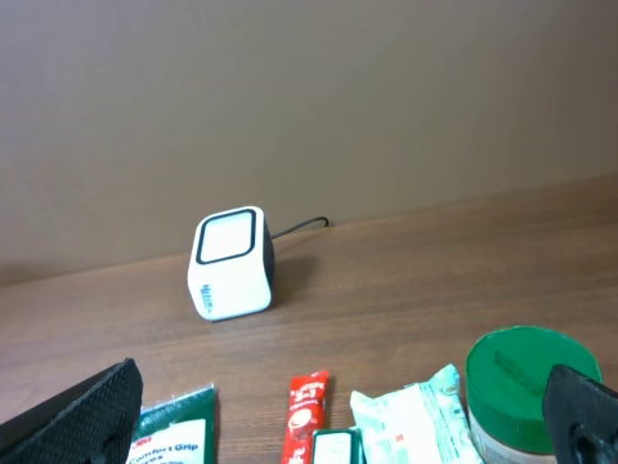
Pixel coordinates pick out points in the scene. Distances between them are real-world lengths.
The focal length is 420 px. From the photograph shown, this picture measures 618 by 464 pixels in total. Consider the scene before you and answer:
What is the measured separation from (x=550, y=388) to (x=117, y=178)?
2.224 ft

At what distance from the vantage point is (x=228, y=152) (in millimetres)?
615

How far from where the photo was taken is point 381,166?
59.1cm

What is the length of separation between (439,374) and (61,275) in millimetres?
708

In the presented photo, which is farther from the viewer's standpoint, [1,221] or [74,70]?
[1,221]

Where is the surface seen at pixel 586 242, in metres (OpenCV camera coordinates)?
(0.297, 0.012, 0.421)

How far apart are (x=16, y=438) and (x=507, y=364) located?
216 mm

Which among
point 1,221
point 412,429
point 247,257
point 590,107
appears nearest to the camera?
point 412,429

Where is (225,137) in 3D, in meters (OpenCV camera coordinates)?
(-0.117, -0.135, 0.605)

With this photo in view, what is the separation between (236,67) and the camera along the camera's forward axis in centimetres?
55.7

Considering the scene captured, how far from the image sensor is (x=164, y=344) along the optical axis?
1.554 ft

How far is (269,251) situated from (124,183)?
299 millimetres

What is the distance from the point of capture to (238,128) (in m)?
0.596

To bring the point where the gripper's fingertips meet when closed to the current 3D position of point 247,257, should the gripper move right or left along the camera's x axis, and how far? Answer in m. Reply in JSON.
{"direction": "left", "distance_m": 0.074}

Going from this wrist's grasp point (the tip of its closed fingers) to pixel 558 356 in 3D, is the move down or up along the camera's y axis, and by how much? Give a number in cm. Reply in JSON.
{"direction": "down", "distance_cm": 3.1}

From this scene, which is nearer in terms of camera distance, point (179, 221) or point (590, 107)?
point (590, 107)

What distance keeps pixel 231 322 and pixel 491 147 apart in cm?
40.9

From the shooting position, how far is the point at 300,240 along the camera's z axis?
2.043ft

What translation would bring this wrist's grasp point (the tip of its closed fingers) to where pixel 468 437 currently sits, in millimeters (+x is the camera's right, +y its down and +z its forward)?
(84, 84, 138)

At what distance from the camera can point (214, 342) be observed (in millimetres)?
452

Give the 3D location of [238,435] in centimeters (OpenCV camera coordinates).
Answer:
(-5.4, 15.8, 33.0)

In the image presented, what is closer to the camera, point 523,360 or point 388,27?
point 523,360

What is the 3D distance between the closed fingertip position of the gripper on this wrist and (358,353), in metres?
0.291

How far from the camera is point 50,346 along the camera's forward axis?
1.780 ft

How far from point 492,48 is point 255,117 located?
0.320 m

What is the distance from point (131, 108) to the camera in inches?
23.80

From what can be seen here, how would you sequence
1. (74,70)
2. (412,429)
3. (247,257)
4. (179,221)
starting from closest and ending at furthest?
(412,429)
(247,257)
(74,70)
(179,221)
